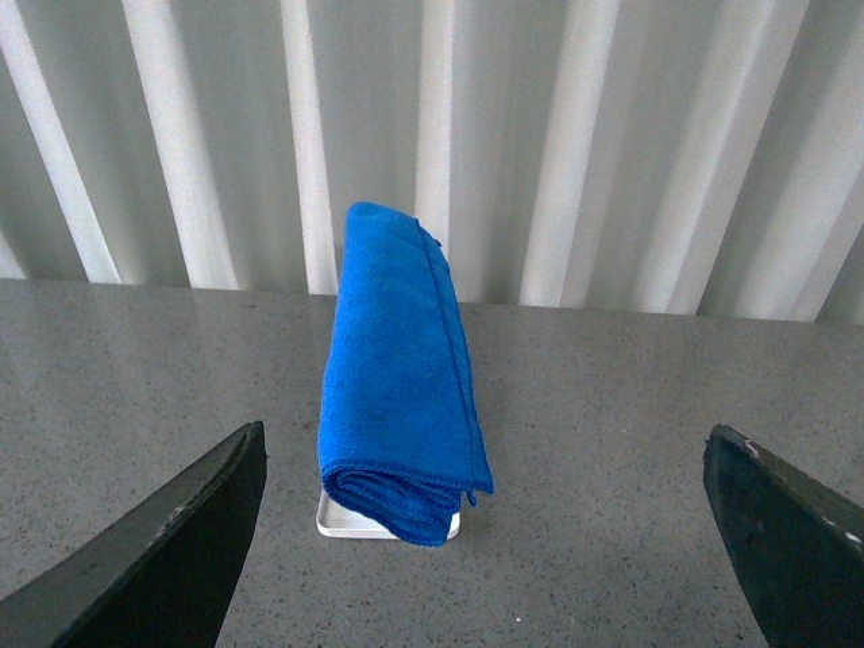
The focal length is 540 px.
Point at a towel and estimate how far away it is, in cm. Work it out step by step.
Pixel: (398, 371)
Endpoints: (324, 373), (471, 375)
Size in pixels = √((471 − 324)² + (375 − 373)²) = 147 px
True size ≈ 9.7 cm
Distance = focal length × true size ÷ size in pixels = 540 × 9.7 ÷ 147 = 35.6 cm
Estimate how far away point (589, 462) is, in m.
0.47
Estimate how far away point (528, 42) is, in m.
0.56
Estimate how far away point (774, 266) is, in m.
0.67
